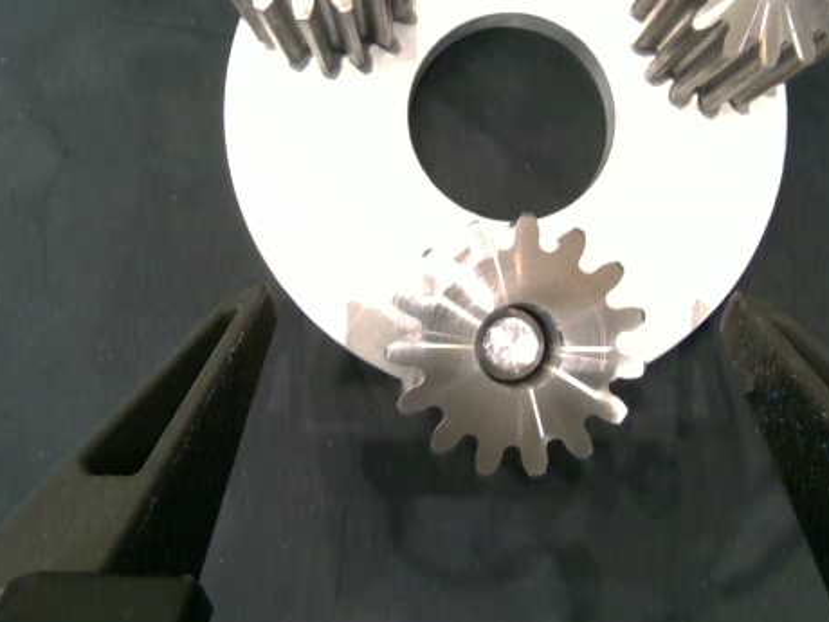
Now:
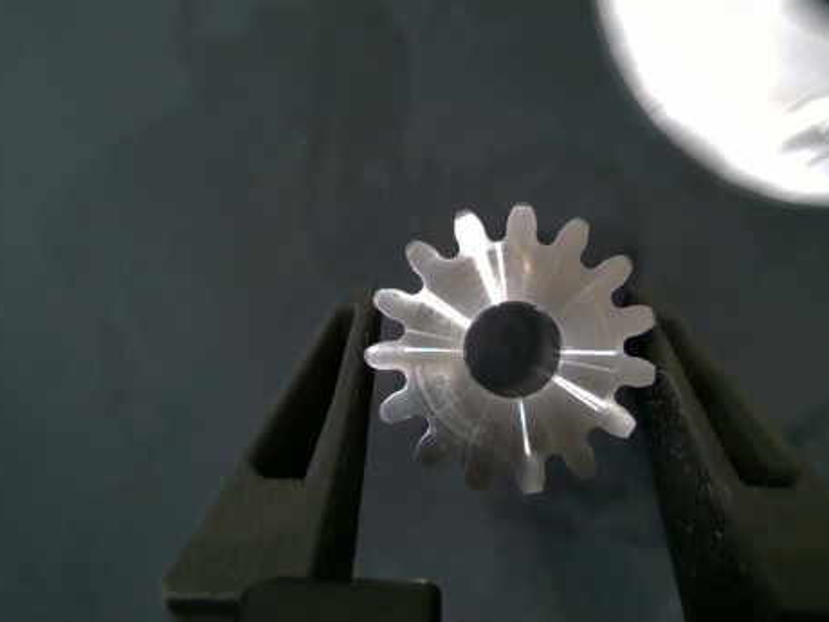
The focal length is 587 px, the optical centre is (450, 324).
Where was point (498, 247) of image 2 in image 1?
moved
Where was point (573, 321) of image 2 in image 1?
moved
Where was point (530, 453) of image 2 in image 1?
moved
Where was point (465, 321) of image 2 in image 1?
moved
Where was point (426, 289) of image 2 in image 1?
moved
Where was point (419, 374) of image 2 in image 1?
moved
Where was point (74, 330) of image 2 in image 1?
out of view
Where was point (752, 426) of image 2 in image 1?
on the gripper
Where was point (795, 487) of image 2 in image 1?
on the gripper
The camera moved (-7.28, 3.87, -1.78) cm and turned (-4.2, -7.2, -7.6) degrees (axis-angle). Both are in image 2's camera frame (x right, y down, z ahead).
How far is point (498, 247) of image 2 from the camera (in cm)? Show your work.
Same point in image 1: it moved, so can't triangulate
Depth ≈ 9.8 cm
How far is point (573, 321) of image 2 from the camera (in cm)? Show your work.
Same point in image 1: it moved, so can't triangulate
Depth ≈ 9.7 cm
